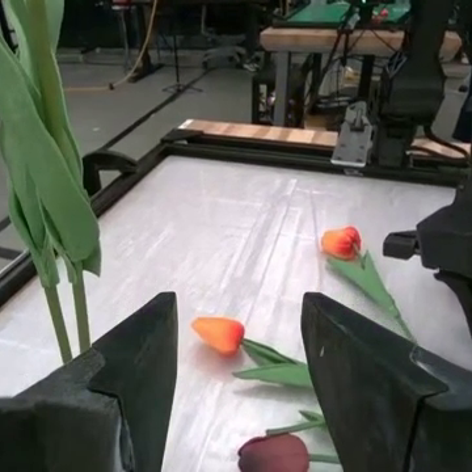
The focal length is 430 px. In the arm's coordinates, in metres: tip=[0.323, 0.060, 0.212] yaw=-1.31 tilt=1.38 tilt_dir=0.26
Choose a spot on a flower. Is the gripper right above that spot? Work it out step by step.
Flower: pixel (270, 452)
Where the gripper would land: below the image
Gap right in the image ≈ 0.031 m
Gap up in the image ≈ 0.081 m
Image right, in the arm's axes = (cos(yaw), sin(yaw)) = (cos(-1.31), sin(-1.31)) = (0.258, -0.966)
Image up, in the arm's axes = (-sin(yaw), cos(yaw)) = (0.966, 0.258)
Move = gap right × image right + gap up × image up = 0.031 × (0.258, -0.966) + 0.081 × (0.966, 0.258) = (0.086, -0.009) m
Target = tip + move = (0.323, 0.060) + (0.086, -0.009) = (0.409, 0.051) m
Length of the move = √(0.086² + (-0.009)²) = 0.086 m
Lined up (within 0.02 m)? 0.086 ≥ 0.02, so no
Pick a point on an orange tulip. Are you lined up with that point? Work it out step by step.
Orange tulip: pixel (218, 329)
Where the gripper would land: below the image
Gap right in the image ≈ 0.000 m
Gap up in the image ≈ 0.191 m
Image right, in the arm's axes = (cos(yaw), sin(yaw)) = (cos(-1.31), sin(-1.31)) = (0.258, -0.966)
Image up, in the arm's axes = (-sin(yaw), cos(yaw)) = (0.966, 0.258)
Move = gap right × image right + gap up × image up = 0.000 × (0.258, -0.966) + 0.191 × (0.966, 0.258) = (0.185, 0.049) m
Target = tip + move = (0.323, 0.060) + (0.185, 0.049) = (0.508, 0.109) m
Length of the move = √(0.185² + 0.049²) = 0.191 m
Lined up (within 0.02 m)? 0.191 ≥ 0.02, so no
